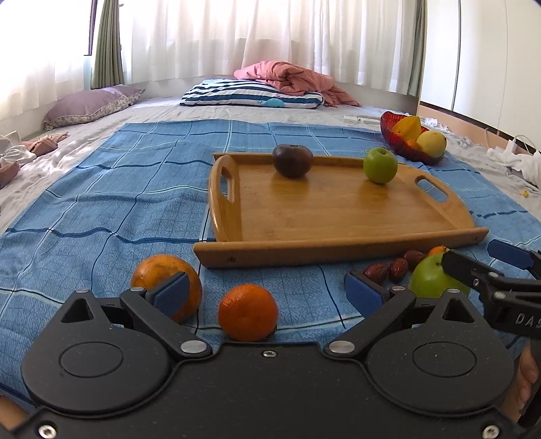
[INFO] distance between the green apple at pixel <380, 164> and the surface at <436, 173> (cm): 24.5
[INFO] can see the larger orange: Yes.
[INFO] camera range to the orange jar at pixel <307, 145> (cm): Orange jar not found.
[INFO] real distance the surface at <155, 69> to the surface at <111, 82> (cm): 32.7
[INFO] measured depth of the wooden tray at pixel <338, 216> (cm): 30.2
